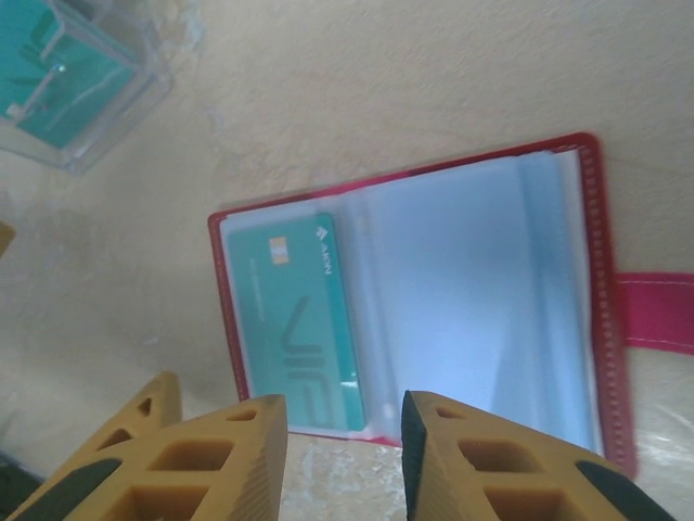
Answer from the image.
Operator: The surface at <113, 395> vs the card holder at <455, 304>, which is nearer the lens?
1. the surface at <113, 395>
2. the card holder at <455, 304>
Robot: 2.
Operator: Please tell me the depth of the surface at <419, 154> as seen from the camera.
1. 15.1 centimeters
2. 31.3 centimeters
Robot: 1.
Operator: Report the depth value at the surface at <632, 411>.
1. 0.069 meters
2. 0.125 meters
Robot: 2.
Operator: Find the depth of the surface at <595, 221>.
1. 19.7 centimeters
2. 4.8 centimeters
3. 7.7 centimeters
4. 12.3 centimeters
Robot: 4.
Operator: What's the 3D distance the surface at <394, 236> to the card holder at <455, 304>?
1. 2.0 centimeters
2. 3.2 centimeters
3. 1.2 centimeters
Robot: 2.
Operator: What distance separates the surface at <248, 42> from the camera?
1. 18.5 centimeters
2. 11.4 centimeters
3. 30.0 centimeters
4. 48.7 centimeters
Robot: 1.
